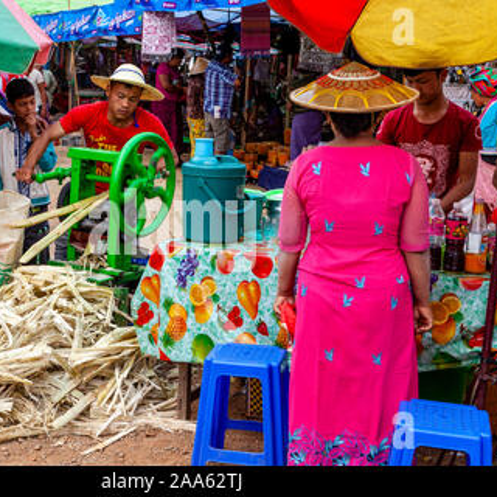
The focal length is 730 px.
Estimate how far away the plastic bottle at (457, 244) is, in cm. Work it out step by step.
Opposite edges: (458, 208), (454, 271)
Physical size ≈ 30.6 cm
Size in pixels = √((458 − 454)² + (271 − 208)²) = 63 px
Depth = focal length × physical size ÷ size in pixels = 730 × 30.6 ÷ 63 = 354.6 cm
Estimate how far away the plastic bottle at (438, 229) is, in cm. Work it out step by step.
Opposite edges: (437, 198), (437, 270)
Physical size ≈ 35.5 cm
Size in pixels = 270 − 198 = 72 px
Depth = focal length × physical size ÷ size in pixels = 730 × 35.5 ÷ 72 = 359.9 cm
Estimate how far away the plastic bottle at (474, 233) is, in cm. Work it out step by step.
Opposite edges: (475, 200), (475, 273)
Physical size ≈ 35.5 cm
Size in pixels = 273 − 200 = 73 px
Depth = focal length × physical size ÷ size in pixels = 730 × 35.5 ÷ 73 = 355.0 cm
